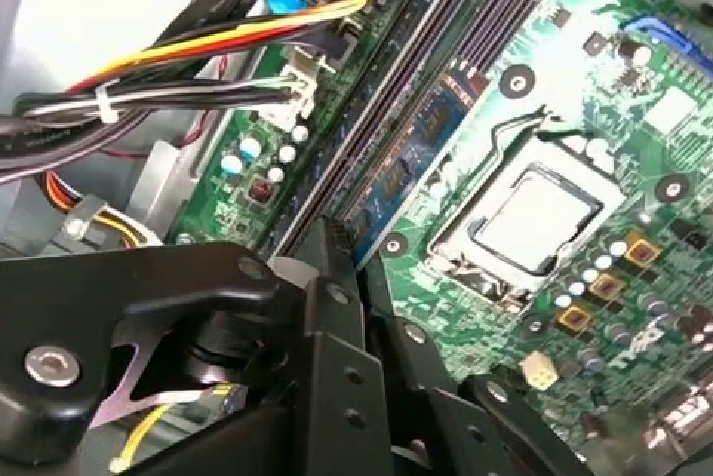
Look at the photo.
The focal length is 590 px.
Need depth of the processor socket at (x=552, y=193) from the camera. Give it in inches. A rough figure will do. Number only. 9
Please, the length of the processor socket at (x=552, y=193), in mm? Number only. 74
